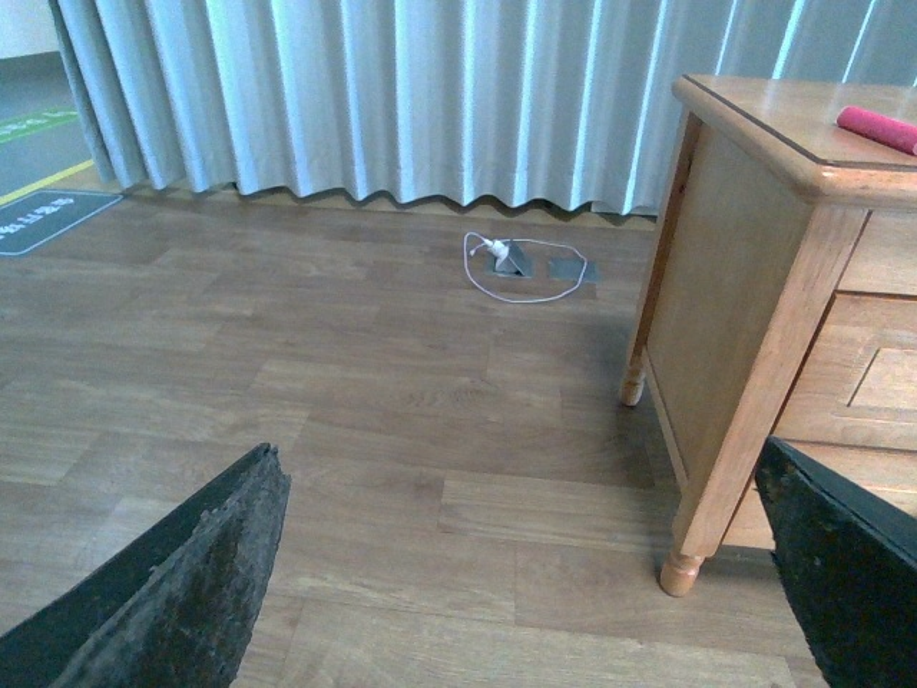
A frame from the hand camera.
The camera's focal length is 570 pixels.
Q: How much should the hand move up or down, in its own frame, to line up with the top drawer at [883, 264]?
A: 8.5 centimetres down
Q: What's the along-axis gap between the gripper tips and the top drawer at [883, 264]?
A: 31.3 centimetres
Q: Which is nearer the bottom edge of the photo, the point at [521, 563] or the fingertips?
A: the point at [521, 563]
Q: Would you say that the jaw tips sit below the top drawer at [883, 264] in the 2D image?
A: yes
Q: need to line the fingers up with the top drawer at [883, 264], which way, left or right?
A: right
